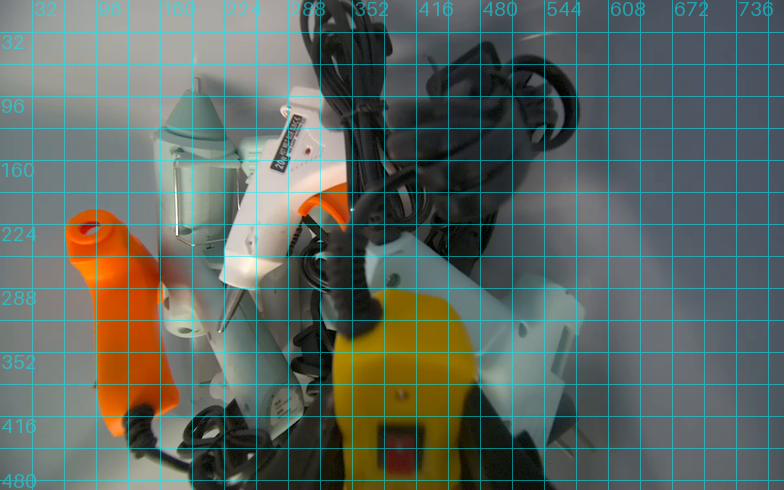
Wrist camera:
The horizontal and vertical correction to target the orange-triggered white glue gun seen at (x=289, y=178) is 0.05 m to the left and 0.05 m up.
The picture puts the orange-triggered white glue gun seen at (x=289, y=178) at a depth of 0.12 m.
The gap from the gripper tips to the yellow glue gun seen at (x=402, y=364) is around 0.04 m.
